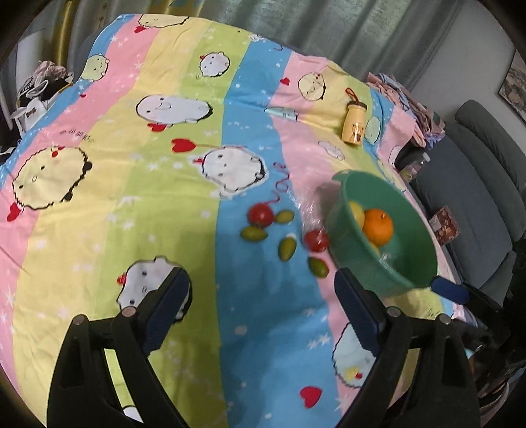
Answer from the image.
### How much jaw opening does the shiny red tomato located at x=316, y=239 require in mm?
Maybe 30 mm.

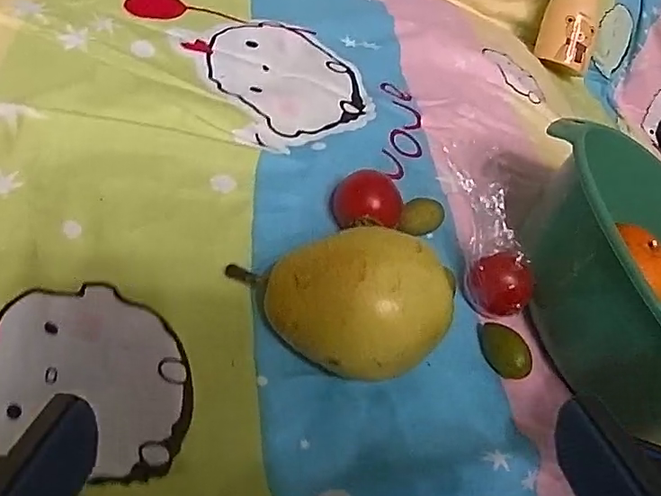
### How much jaw opening does the yellow fruit located at x=363, y=301 require in mm?
Maybe 58 mm.

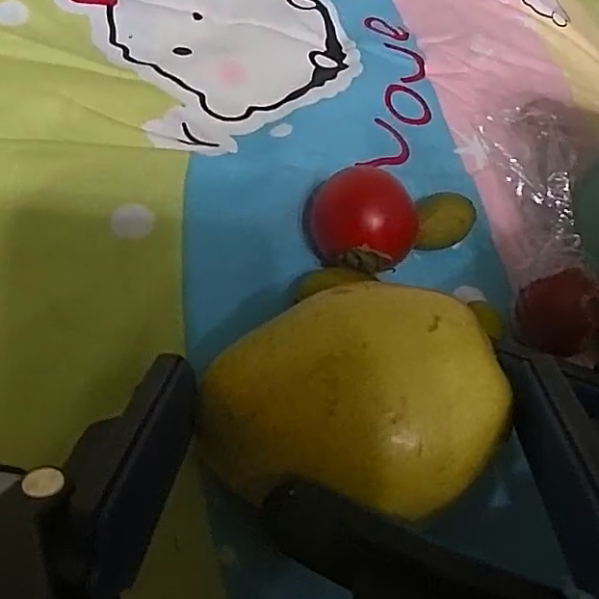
### How much jaw opening does the red tomato located at x=362, y=223 require in mm?
Maybe 32 mm.

